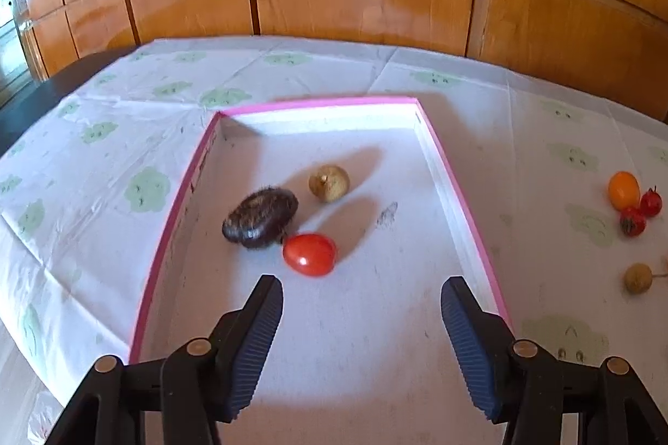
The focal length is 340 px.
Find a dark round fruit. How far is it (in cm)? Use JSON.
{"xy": [261, 217], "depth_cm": 18.8}
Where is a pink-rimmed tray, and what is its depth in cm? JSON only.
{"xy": [361, 421], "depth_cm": 13.7}
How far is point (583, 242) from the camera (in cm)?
22.4
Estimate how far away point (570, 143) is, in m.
0.319
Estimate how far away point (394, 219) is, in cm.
23.1
